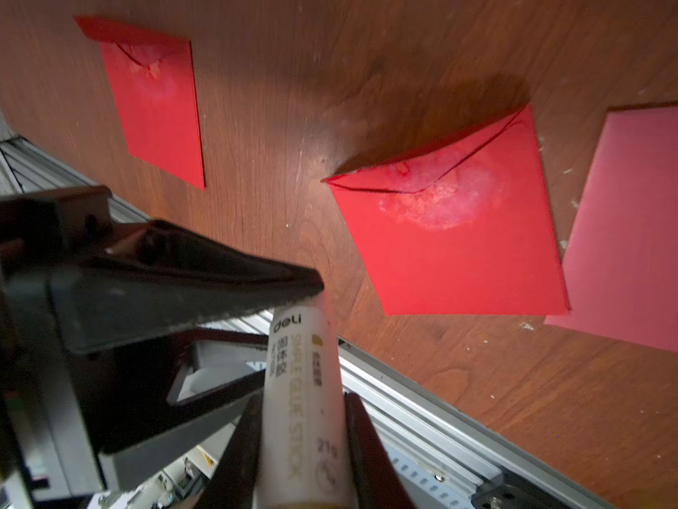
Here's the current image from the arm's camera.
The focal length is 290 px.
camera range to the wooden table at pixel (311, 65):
0.160 meters.
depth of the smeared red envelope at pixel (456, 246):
0.184 meters.
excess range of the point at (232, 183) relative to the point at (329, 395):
0.155 meters.
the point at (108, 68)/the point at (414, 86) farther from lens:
The point at (108, 68).
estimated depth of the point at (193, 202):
0.269 meters.
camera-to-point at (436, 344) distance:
0.234 meters.
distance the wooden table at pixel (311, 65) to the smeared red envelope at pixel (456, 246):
0.131 meters.
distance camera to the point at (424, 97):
0.149 meters.
